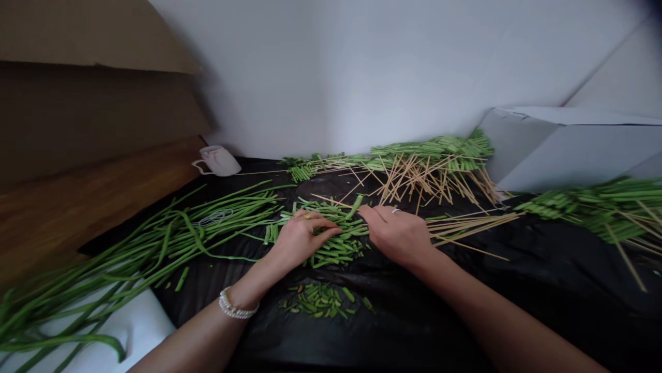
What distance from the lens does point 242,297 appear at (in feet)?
0.632

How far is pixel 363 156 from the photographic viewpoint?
0.554 metres

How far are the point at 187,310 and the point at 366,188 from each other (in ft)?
1.499

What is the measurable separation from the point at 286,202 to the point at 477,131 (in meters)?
0.640

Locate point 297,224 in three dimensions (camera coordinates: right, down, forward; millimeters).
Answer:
(-60, 72, 250)

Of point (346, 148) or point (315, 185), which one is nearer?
point (315, 185)

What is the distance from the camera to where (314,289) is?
0.249 metres

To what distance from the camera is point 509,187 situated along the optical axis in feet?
1.307

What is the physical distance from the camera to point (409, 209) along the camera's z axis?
398 mm

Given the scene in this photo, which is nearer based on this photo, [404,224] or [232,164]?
[404,224]

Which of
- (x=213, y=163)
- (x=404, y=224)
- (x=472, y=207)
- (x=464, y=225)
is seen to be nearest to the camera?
(x=404, y=224)

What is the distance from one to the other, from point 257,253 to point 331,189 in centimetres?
27.0

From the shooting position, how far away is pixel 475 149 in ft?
1.417

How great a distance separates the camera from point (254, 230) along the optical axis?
35.7 cm

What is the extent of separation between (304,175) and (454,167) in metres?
0.433

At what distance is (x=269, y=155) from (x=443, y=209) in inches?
24.07

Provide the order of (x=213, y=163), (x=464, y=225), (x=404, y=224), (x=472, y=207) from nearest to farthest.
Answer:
1. (x=404, y=224)
2. (x=464, y=225)
3. (x=472, y=207)
4. (x=213, y=163)

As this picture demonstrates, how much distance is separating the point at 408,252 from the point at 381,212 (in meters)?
0.070

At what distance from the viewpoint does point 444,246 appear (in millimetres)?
301

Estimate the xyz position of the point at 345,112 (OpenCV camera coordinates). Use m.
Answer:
(0.031, -0.344, 0.548)

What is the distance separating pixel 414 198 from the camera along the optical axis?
1.391ft

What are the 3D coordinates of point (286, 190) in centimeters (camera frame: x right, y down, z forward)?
(-15.2, 0.6, 48.8)
